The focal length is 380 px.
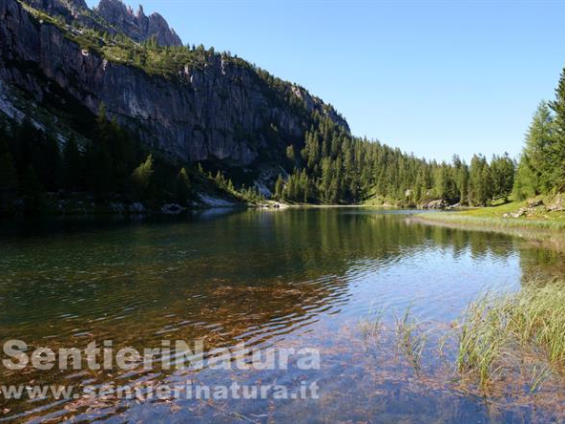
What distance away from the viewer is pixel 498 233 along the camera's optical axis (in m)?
60.7

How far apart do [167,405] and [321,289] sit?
52.5ft

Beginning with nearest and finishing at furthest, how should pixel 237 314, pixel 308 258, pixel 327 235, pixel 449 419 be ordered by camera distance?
pixel 449 419 < pixel 237 314 < pixel 308 258 < pixel 327 235

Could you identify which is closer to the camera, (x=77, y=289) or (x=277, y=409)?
(x=277, y=409)

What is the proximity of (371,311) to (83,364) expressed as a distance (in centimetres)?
1372

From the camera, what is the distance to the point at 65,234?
5551 centimetres

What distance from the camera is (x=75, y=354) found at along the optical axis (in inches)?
564

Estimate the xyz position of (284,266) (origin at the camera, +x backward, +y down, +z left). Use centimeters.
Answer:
(-3409, 496, -22)

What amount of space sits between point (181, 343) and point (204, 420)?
6.22 meters

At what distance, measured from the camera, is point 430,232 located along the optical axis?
6610 cm

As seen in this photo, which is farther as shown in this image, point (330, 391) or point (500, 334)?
point (500, 334)

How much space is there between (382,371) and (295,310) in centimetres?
819

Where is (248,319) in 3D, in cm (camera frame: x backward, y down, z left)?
(-1903, 540, 170)

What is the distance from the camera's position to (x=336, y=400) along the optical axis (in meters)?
10.9

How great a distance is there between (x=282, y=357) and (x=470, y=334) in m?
6.98

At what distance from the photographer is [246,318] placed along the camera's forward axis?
1917 centimetres

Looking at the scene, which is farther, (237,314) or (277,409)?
(237,314)

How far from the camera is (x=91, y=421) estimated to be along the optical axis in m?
9.81

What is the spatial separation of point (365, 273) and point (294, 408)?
21.6 metres

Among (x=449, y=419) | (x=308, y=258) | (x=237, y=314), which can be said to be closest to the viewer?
(x=449, y=419)

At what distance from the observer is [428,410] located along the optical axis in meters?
10.3

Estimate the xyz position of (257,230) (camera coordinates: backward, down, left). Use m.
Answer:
(-70.34, 3.48, 4.68)

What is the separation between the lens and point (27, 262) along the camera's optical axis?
33971 mm
